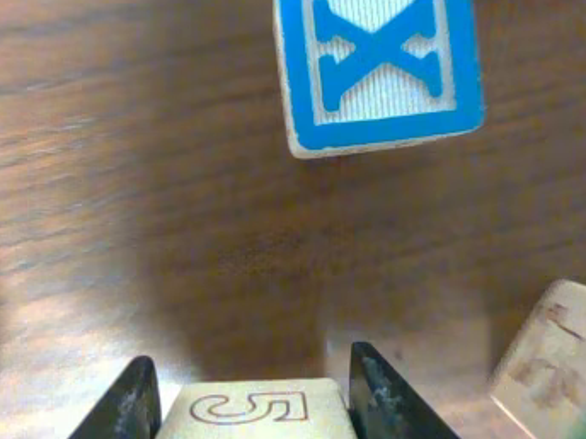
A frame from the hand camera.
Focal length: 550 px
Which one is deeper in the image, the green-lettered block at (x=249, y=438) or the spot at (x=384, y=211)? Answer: The spot at (x=384, y=211).
